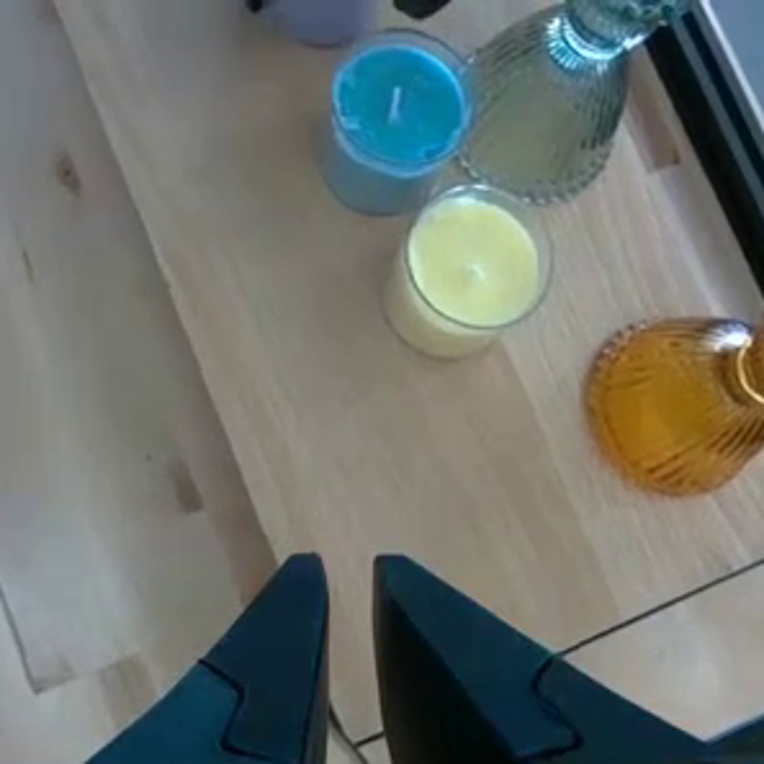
The span of the yellow candle from edge to edge is 4.8 cm.
